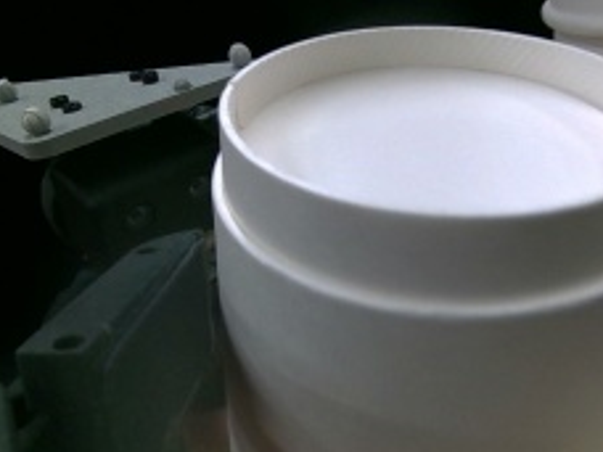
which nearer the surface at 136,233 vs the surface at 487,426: the surface at 487,426
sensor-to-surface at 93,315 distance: 7.1 cm
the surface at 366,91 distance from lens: 8.7 cm
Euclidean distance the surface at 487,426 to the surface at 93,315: 5.4 cm
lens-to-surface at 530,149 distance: 7.4 cm
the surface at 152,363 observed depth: 7.5 cm
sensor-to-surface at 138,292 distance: 7.6 cm
